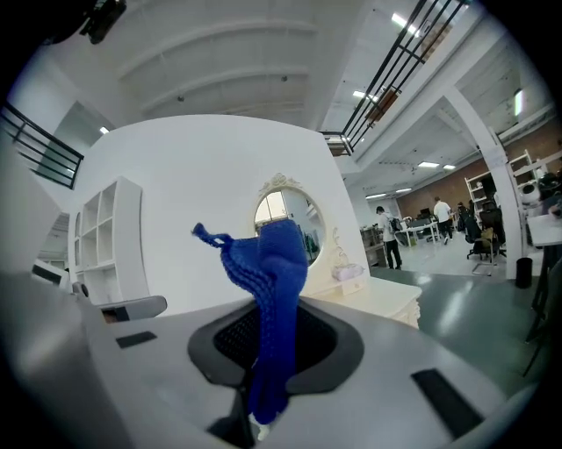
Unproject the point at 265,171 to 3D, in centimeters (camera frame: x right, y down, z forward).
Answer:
(-11.3, -38.9, 88.0)

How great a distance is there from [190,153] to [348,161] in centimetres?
324.2

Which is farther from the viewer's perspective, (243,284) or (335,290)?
(335,290)

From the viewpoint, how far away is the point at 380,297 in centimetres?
49.8

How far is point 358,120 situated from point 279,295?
3.843 metres

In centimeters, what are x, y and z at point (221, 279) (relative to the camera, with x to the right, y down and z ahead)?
(-36.1, 31.5, 72.9)

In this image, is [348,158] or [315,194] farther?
[348,158]

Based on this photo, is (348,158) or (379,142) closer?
(379,142)

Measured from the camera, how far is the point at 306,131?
3.375 ft

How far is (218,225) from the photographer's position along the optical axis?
2.547ft

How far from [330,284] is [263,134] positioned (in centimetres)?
122.6

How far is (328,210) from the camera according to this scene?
2.858 feet

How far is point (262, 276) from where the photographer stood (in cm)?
8.7

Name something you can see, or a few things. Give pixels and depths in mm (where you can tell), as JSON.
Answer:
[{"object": "mirror", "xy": [277, 208]}, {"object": "blue cloth", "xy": [267, 290], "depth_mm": 83}]

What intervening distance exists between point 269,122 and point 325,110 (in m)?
3.682

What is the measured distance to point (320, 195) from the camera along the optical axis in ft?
2.939

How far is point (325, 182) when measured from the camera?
925mm

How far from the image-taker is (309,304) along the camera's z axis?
82mm
